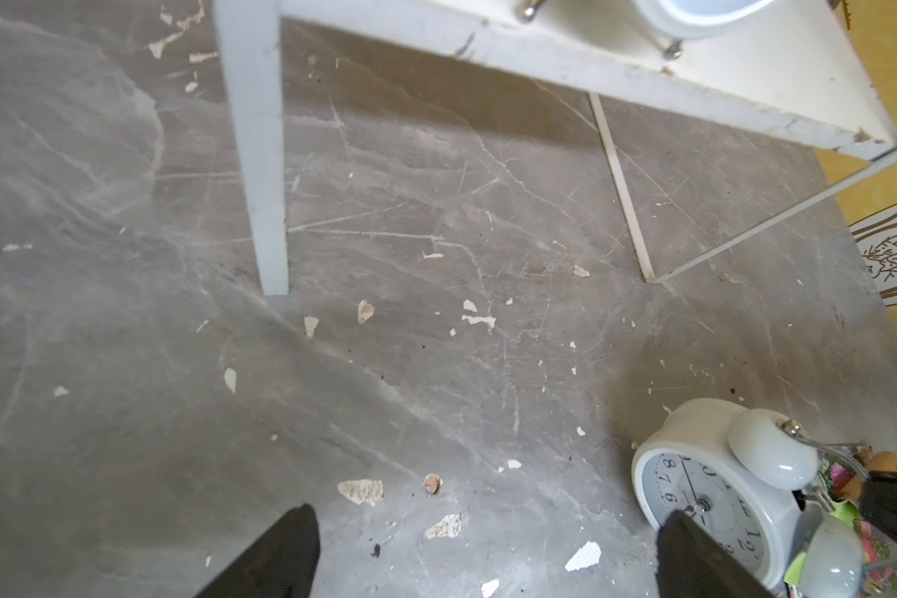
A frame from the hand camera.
The clock near (690, 475) — left of the gripper or not?
No
Compute the distance along the gripper's forward axis from the finger tips to the clock near (690, 475). In mm, please. Reply in plain English.
92 mm along the approach axis.
